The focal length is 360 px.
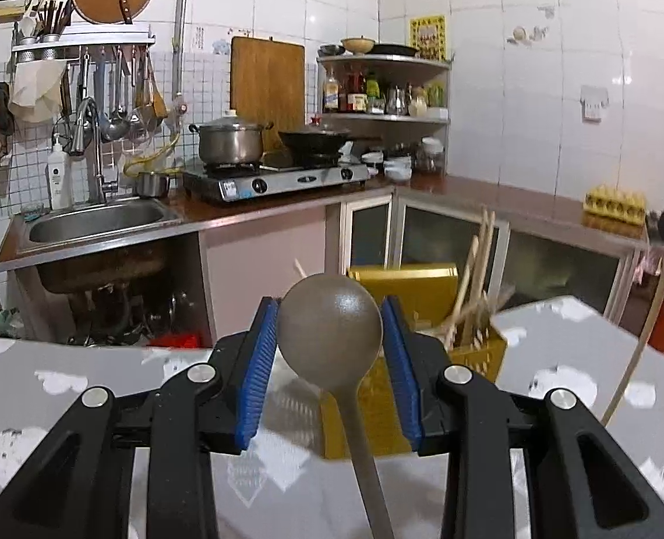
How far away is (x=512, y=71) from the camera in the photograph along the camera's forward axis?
4.890 feet

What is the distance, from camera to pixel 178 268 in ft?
3.862

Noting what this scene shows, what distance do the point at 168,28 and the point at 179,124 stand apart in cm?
44.3

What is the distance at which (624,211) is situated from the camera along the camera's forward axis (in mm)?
1095

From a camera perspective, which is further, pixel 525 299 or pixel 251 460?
pixel 525 299

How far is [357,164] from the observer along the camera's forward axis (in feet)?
5.038

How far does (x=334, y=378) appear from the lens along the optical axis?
0.392 feet

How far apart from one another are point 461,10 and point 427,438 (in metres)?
2.198

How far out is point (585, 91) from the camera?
1.249 meters

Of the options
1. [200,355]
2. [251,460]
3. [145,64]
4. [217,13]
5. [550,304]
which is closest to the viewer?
[251,460]

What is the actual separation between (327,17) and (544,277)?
1.758 metres

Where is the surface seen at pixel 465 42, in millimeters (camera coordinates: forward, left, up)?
(1609, -758, 1231)

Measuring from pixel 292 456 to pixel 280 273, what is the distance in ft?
3.450

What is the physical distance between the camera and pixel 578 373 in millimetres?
395

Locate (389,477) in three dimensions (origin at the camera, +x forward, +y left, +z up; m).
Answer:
(0.293, -0.053, -0.196)

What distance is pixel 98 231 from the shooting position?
0.891m

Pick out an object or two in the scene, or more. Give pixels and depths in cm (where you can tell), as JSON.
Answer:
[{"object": "table", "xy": [37, 407]}, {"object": "grey spoon", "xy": [331, 329], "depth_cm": 12.0}]

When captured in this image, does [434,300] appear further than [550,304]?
No
